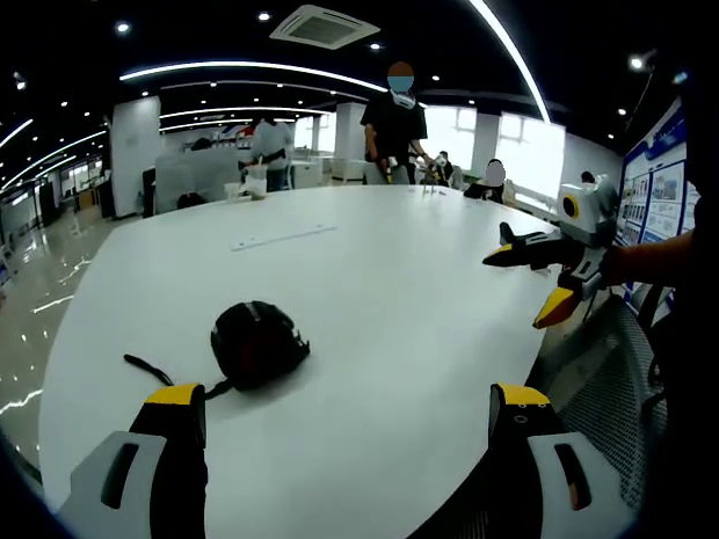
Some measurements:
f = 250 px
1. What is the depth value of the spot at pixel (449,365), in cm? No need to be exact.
28 centimetres
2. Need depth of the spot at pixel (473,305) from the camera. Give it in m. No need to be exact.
0.41 metres
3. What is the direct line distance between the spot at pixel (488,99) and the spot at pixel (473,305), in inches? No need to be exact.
247 inches
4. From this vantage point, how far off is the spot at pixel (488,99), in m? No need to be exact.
4.17 metres
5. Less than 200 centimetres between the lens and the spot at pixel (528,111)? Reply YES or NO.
NO
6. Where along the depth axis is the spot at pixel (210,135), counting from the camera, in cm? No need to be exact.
476 centimetres
